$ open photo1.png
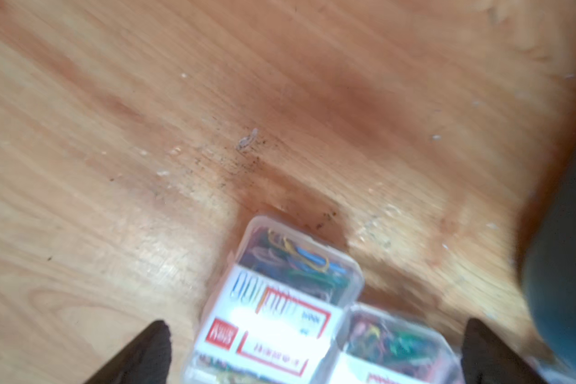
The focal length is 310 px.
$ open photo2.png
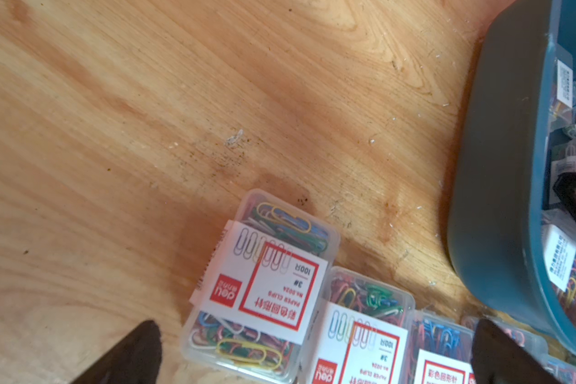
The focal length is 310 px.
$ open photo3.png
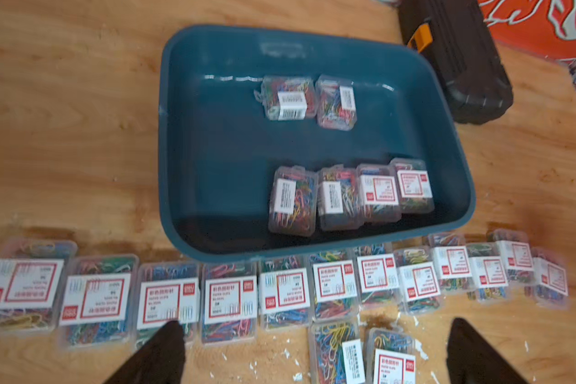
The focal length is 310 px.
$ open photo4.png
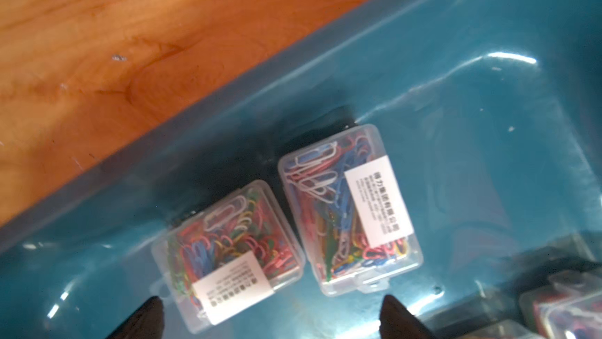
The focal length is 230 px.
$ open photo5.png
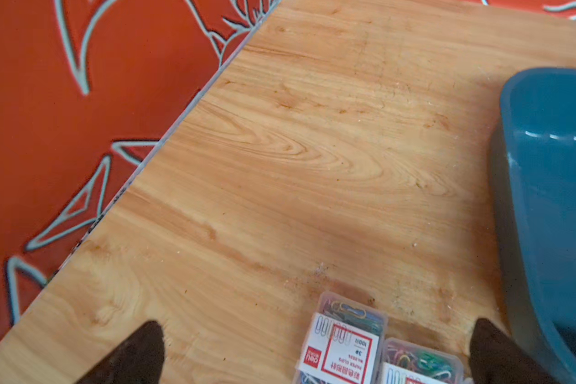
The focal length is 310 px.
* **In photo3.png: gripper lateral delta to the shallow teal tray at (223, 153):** left 11.0 cm
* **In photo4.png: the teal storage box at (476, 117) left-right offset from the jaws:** right 10.9 cm
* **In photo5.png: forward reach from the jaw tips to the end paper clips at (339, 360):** 6.5 cm
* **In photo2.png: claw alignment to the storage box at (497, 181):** right 10.1 cm, up 0.2 cm
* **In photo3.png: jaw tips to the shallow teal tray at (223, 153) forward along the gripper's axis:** 27.0 cm
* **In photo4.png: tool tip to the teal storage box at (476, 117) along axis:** 6.2 cm
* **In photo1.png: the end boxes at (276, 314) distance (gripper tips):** 2.8 cm
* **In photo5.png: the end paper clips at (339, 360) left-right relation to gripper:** right
